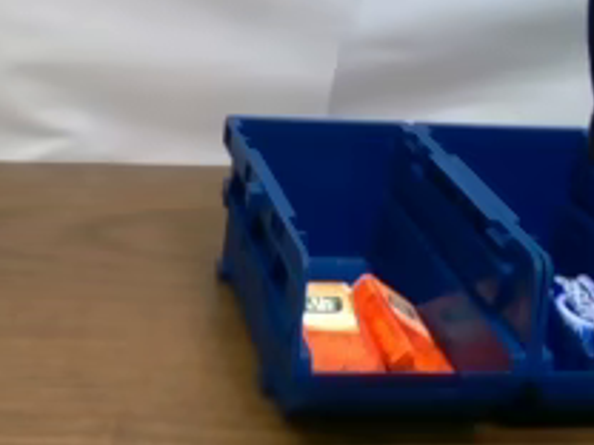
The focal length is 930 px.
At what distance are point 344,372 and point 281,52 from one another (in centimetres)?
28.4

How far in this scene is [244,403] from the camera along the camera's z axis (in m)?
0.412

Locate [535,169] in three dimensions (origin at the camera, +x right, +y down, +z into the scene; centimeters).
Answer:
(12.5, -2.7, 55.0)

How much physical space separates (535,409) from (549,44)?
307mm

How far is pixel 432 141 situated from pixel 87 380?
0.211 meters

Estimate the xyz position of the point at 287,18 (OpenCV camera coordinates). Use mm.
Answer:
(-10, -126, 602)

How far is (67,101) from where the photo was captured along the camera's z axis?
59.5 centimetres

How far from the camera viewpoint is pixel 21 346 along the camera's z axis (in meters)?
0.421

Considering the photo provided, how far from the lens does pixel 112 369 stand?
1.369 feet

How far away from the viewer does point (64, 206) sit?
0.557 meters

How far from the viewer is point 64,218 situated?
0.545 m

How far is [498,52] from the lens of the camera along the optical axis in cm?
64.8

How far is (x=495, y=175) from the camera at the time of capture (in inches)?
21.55

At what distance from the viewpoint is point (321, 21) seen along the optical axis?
23.94 inches

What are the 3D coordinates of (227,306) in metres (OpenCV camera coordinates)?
(-0.037, 0.044, 0.485)
